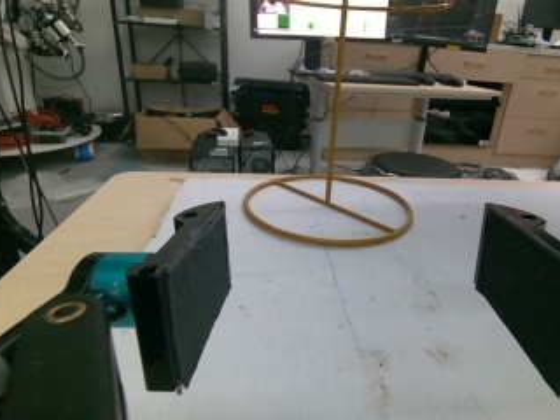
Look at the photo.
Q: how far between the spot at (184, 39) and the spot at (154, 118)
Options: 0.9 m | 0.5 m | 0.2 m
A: 0.9 m
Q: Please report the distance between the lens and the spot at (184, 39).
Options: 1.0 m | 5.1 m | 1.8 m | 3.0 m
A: 3.0 m
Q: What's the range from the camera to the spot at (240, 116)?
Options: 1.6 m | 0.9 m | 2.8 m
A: 2.8 m
